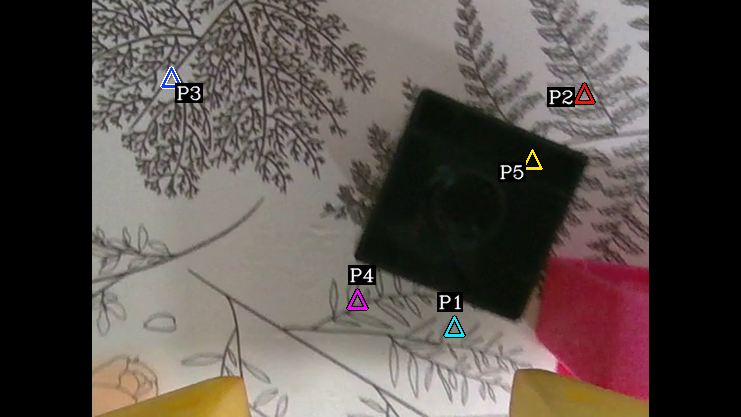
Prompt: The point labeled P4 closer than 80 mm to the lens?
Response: no

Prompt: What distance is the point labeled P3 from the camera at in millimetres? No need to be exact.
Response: Depth: 105 mm.

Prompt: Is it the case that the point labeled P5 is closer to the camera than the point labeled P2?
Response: yes

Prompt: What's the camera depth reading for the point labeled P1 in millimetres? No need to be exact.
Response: 110 mm, roughly.

